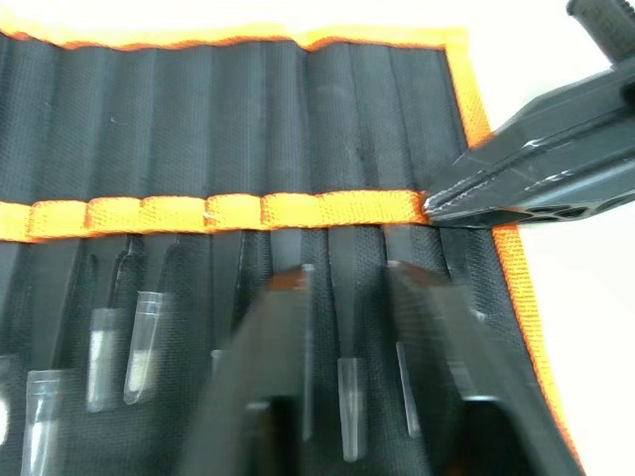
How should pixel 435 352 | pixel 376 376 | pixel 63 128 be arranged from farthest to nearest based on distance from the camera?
1. pixel 63 128
2. pixel 376 376
3. pixel 435 352

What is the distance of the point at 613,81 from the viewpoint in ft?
0.34

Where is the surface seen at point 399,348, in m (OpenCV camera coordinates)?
(0.020, 0.027, 0.096)

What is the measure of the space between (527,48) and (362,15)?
6.7cm

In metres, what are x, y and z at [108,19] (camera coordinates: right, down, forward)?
(-0.075, -0.078, 0.138)

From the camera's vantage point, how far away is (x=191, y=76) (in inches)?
5.11

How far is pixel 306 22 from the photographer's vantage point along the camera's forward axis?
0.14m

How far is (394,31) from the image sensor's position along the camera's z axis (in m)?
0.14

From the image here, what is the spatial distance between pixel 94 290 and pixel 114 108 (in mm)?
59

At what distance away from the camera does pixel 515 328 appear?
10.3cm

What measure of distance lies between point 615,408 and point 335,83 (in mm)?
125

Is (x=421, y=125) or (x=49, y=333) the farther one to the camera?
(x=421, y=125)

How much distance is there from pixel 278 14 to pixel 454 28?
71 millimetres

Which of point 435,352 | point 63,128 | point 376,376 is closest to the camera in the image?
point 435,352

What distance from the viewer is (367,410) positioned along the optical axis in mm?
92

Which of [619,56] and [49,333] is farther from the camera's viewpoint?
[619,56]

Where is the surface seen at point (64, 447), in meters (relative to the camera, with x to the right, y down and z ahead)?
(-0.057, 0.048, 0.087)

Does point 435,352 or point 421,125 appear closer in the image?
point 435,352

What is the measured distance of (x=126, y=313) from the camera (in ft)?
0.32

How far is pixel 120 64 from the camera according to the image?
131mm

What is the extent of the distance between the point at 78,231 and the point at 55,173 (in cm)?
2.1

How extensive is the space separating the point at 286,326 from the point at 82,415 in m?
0.06

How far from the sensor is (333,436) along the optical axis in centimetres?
9.1
